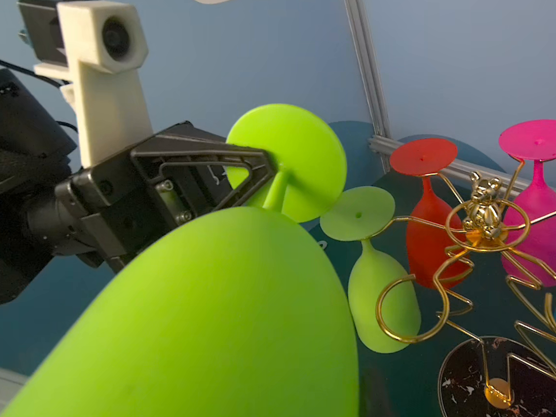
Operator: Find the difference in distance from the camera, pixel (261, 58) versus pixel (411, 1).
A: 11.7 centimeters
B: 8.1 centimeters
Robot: A
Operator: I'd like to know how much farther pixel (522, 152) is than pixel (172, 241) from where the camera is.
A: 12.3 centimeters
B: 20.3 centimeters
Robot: B
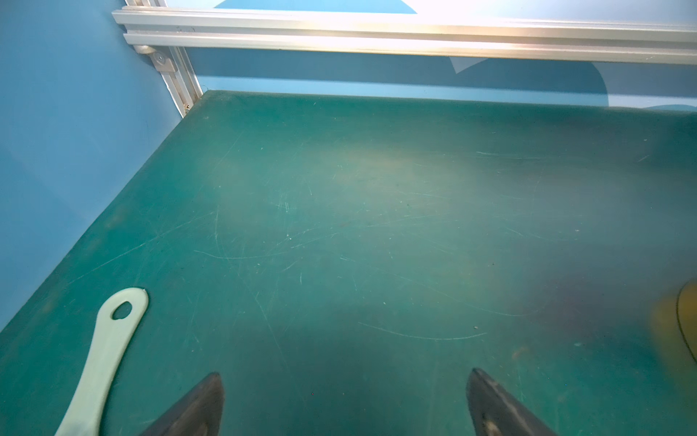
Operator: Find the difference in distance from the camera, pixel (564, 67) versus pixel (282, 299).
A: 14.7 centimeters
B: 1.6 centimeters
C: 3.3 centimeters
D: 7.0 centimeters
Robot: A
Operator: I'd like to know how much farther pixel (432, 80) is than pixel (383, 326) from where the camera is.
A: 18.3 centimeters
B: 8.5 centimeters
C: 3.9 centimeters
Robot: A
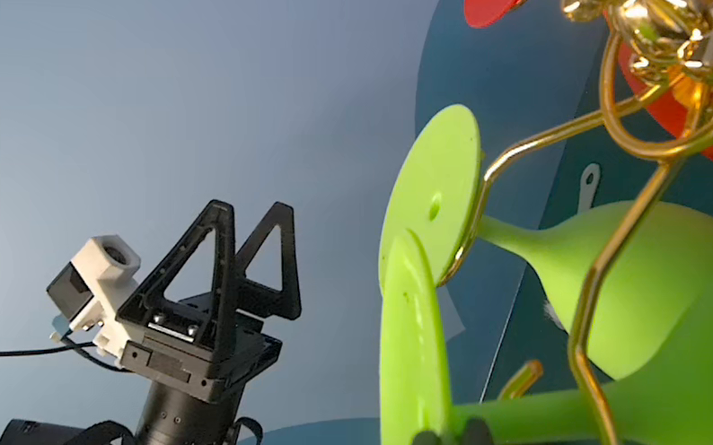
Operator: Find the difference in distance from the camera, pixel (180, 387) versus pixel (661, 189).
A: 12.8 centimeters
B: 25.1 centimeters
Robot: B
